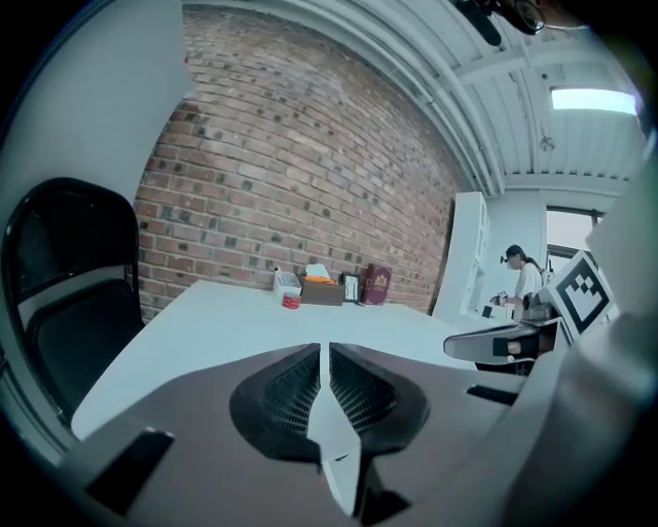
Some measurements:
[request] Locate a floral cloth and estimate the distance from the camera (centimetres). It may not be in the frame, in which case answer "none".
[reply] none
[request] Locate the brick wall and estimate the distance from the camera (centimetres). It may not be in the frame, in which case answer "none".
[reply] column 288, row 175, 60.9 centimeters
